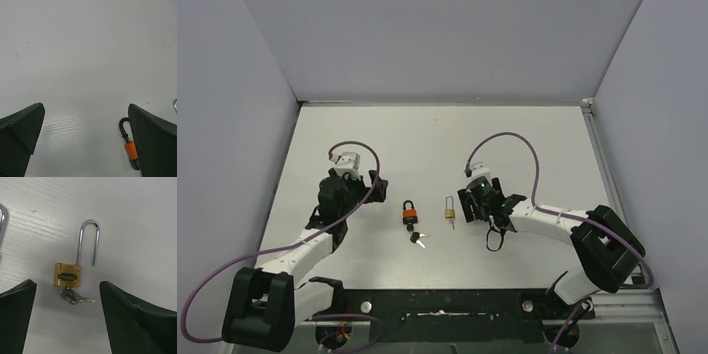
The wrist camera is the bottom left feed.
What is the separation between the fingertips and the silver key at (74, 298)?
0.037 m
